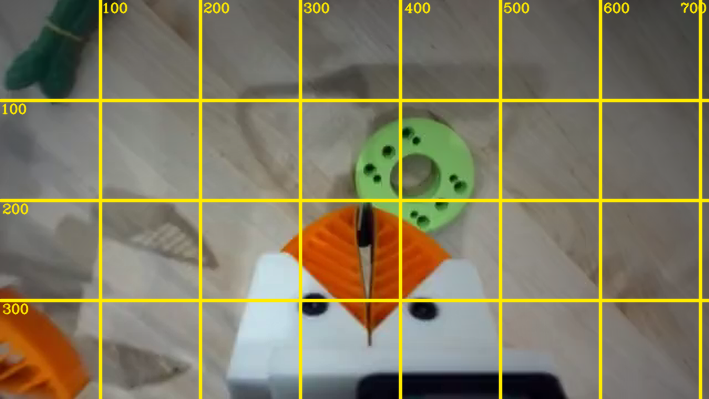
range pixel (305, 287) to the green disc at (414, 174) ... 18.3cm.
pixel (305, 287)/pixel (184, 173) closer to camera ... Pixel (305, 287).
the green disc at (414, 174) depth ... 31.5cm.
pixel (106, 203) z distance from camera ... 32.1cm.
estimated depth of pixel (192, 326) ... 35.1cm.
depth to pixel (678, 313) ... 35.5cm.
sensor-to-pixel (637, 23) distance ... 29.3cm.
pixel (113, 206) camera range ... 32.2cm.
